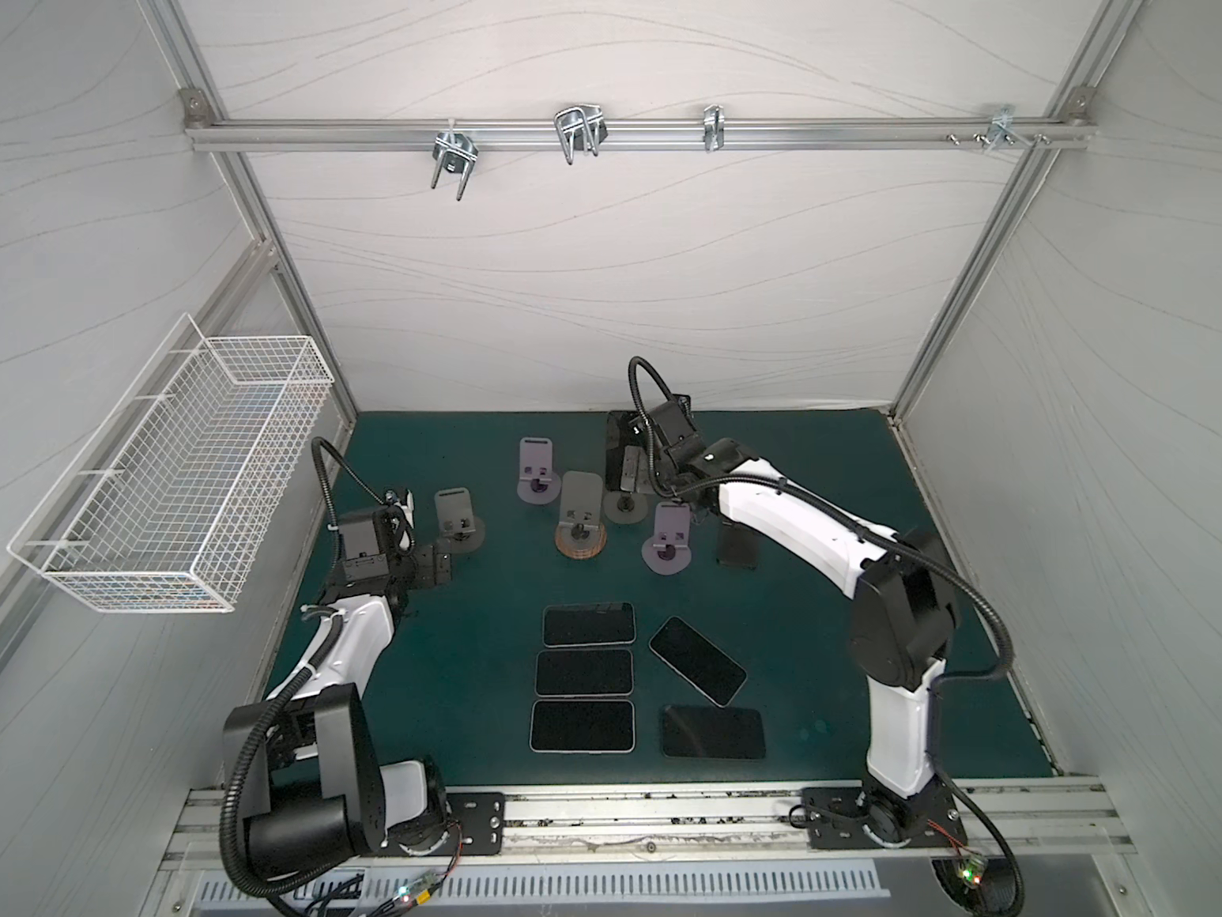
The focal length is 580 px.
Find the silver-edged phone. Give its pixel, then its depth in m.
(675, 644), 0.910 m
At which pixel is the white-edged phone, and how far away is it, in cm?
(593, 726), 83.3 cm
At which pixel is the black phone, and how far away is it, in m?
(688, 733), 1.049 m
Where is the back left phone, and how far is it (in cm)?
(620, 624), 91.9 cm
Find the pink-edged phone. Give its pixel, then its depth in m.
(609, 673), 0.891 m
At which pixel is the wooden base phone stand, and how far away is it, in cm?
(580, 533), 103.2 cm
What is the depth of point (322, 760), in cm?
42.6
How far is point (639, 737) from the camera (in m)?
0.817
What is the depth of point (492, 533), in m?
1.046
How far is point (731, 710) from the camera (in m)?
0.850
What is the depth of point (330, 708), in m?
0.435
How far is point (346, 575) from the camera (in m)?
0.688
